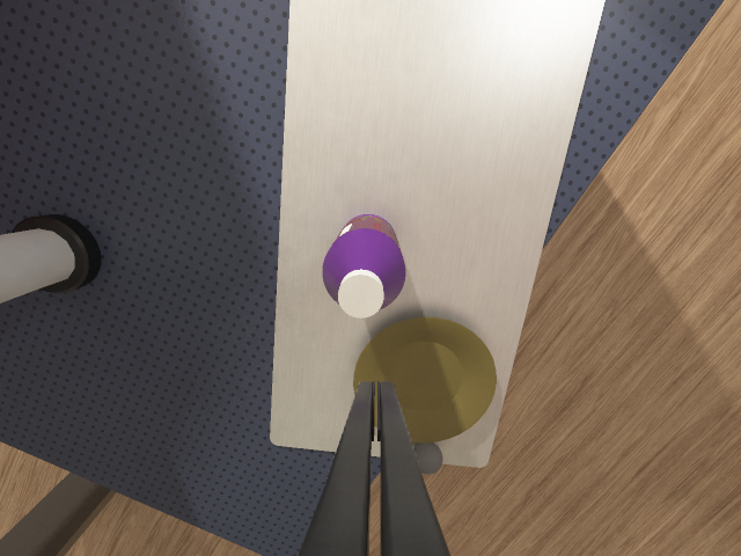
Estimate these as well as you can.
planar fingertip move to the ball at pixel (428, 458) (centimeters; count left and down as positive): (-6.7, 27.2)
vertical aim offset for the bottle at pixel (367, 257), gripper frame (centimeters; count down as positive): -1.7
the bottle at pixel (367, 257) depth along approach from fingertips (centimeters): 13.6
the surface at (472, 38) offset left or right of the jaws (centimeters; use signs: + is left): -9.4
